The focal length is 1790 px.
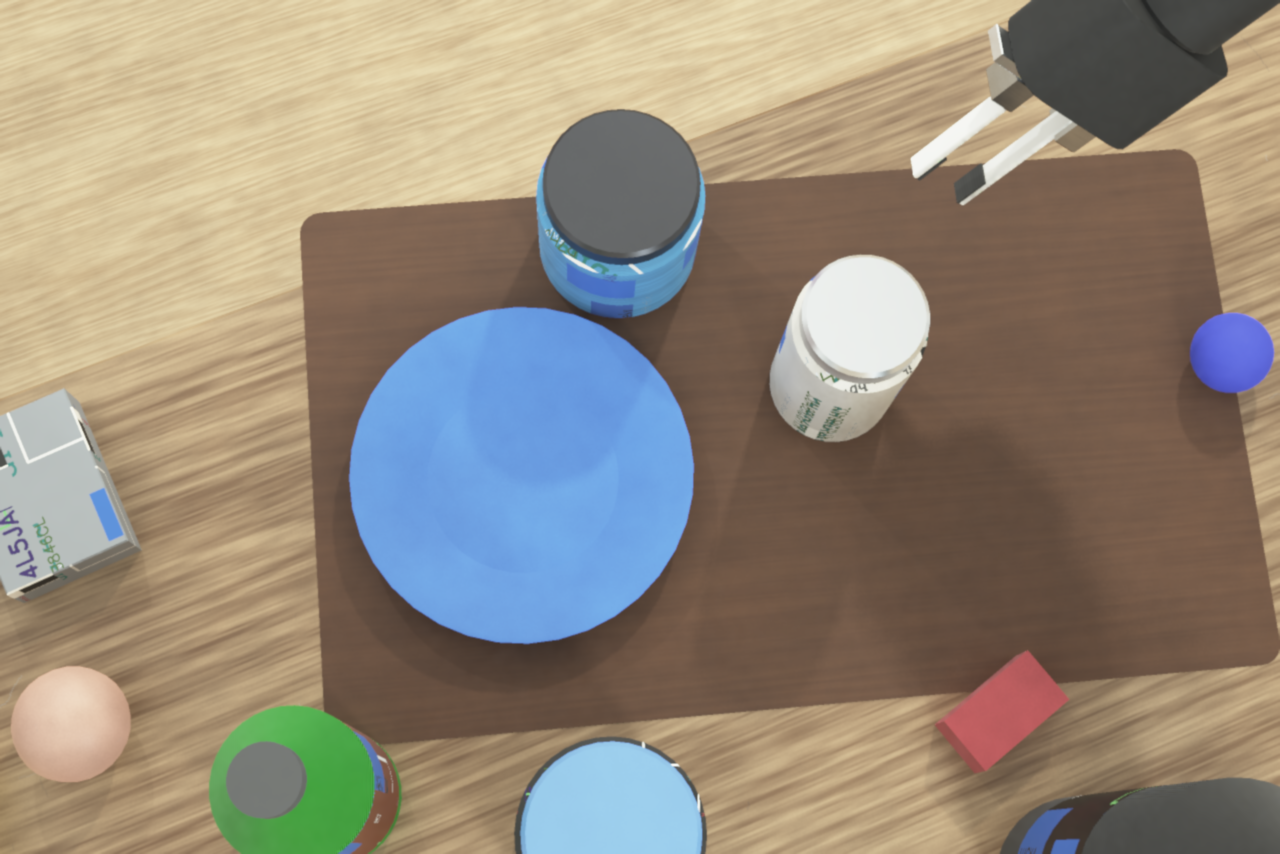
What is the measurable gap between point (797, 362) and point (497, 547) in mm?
192

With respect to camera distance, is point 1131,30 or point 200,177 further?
point 200,177

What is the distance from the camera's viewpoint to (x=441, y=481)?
94.9 centimetres

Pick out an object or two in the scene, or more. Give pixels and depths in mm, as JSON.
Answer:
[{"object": "plate", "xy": [521, 475], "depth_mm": 951}]

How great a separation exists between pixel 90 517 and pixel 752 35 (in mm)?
1185

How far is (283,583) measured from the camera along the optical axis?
938 mm

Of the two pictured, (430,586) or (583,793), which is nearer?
(583,793)

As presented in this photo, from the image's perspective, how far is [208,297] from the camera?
183.7cm

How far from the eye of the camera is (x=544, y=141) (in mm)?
1889

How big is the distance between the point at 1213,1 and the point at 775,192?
11.46 inches

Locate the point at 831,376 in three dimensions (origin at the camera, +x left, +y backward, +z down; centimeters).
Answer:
(-9.1, -85.7, -2.4)

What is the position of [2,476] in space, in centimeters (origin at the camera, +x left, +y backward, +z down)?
(32.6, -91.6, 2.5)

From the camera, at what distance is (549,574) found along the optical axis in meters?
0.938

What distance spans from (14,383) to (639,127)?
1113mm

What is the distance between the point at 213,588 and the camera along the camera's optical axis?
937mm

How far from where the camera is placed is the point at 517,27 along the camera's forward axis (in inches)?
75.54

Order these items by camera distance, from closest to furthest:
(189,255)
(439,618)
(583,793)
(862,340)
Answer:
(583,793)
(862,340)
(439,618)
(189,255)

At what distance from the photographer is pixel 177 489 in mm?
948
